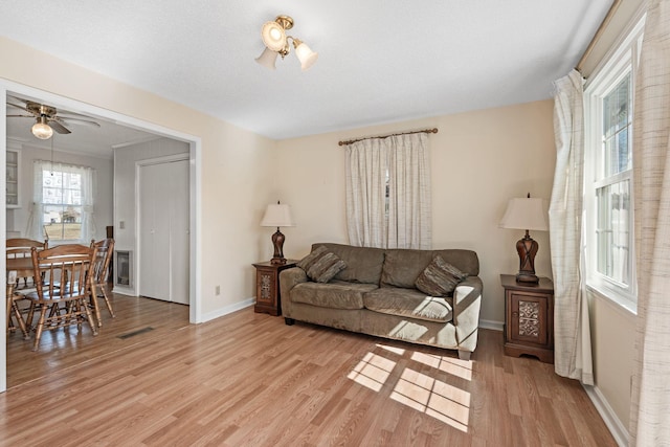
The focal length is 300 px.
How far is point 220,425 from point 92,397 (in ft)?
3.33

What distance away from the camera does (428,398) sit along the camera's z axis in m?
2.07

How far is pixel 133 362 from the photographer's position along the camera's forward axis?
258 cm

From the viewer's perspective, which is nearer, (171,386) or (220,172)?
(171,386)

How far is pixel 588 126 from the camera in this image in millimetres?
2332

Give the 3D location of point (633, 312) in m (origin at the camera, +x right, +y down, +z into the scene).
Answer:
(1.57, 0.47, 1.59)

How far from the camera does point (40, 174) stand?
5.16 m

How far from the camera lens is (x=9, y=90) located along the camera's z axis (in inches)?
85.1

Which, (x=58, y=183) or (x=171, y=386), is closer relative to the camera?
(x=171, y=386)

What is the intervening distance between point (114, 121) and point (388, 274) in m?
3.15

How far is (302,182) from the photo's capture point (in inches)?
183

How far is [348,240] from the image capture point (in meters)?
4.27

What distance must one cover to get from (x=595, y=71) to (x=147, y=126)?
12.7ft

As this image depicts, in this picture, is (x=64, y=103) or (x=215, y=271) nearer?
(x=64, y=103)

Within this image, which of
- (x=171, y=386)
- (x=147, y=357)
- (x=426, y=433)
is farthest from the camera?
(x=147, y=357)

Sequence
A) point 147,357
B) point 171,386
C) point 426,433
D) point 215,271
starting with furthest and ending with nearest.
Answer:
point 215,271 > point 147,357 > point 171,386 > point 426,433

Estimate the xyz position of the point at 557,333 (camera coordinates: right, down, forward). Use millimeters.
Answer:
(1727, 853, 2354)

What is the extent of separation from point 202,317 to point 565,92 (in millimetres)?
4226

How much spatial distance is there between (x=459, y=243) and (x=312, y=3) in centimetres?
288

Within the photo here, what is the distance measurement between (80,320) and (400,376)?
340 centimetres

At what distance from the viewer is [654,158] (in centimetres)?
111

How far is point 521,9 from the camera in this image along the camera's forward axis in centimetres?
186

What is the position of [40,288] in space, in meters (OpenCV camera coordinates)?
(-2.74, 0.60, 2.82)
